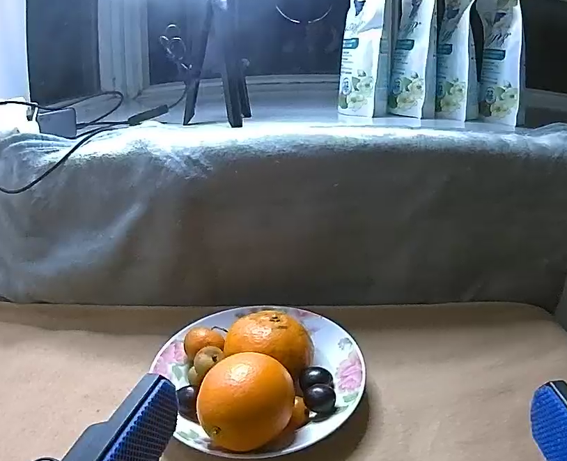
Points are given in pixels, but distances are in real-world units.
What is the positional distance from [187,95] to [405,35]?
284 millimetres

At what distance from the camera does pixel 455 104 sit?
0.508m

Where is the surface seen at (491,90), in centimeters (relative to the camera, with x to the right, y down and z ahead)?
(26.8, -19.1, 50.0)

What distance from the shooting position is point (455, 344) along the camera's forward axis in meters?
0.371

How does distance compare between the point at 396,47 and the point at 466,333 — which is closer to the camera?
the point at 466,333

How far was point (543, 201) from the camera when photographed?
0.361 meters

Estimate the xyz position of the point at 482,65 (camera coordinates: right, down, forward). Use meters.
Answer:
(0.256, -0.226, 0.499)

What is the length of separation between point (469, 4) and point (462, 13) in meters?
0.022

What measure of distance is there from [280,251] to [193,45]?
261 millimetres

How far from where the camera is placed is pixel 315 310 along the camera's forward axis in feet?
1.407

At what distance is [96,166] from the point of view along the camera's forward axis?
15.90 inches

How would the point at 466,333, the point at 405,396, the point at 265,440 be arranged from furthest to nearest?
the point at 466,333
the point at 405,396
the point at 265,440

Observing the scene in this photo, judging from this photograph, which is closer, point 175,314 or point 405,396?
point 405,396

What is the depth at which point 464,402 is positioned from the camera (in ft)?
1.005

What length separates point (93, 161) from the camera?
40.4cm

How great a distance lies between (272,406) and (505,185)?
0.286 metres

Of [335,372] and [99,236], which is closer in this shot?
[335,372]

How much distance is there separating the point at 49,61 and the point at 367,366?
3.105 ft

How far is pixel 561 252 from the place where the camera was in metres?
0.379

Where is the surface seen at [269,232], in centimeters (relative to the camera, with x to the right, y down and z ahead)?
(-1.3, 0.2, 40.4)

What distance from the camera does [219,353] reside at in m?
0.327

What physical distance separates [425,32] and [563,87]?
842mm

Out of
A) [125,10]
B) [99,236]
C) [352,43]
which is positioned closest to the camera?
[99,236]
